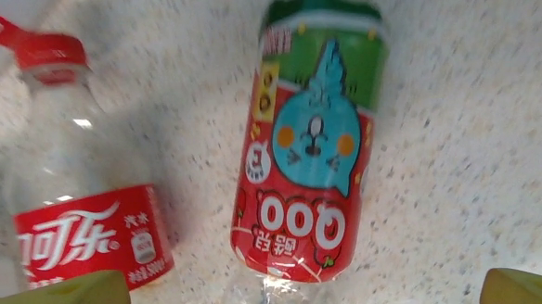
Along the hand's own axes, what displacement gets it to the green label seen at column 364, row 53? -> 2.6 cm right, 4.3 cm up, 8.6 cm forward.
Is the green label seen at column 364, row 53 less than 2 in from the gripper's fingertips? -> No.
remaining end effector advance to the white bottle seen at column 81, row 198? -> 6.0 cm.
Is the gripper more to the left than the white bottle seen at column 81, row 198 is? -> No.
